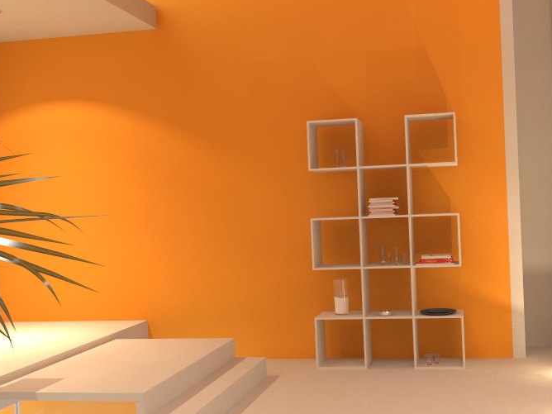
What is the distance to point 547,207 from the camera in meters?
6.27

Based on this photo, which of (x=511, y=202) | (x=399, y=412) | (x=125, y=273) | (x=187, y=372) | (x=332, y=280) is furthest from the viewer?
(x=125, y=273)

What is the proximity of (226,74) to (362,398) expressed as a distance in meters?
3.08

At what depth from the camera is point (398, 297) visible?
6.12m

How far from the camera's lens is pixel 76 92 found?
684 centimetres

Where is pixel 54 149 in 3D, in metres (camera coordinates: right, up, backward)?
(-2.03, 0.53, -6.90)

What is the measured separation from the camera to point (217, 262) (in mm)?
6517

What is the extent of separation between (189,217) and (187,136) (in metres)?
0.72

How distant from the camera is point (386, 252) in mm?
6141

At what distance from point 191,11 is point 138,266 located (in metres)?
2.32

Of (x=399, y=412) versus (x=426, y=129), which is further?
(x=426, y=129)

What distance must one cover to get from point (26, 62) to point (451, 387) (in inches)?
188

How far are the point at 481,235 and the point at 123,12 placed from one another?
345cm

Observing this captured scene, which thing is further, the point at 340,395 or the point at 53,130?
the point at 53,130

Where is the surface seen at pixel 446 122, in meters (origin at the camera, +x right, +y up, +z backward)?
(1.42, 0.70, -6.00)

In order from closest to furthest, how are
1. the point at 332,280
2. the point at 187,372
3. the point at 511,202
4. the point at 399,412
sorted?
the point at 399,412, the point at 187,372, the point at 511,202, the point at 332,280

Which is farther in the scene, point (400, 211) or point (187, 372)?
point (400, 211)

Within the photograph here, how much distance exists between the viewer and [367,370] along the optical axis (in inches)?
226

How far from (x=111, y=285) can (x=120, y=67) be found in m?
1.97

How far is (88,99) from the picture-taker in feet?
22.3

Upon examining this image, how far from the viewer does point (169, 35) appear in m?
6.61

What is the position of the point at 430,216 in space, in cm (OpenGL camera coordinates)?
(129, -8, -604)

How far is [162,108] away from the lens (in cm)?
663
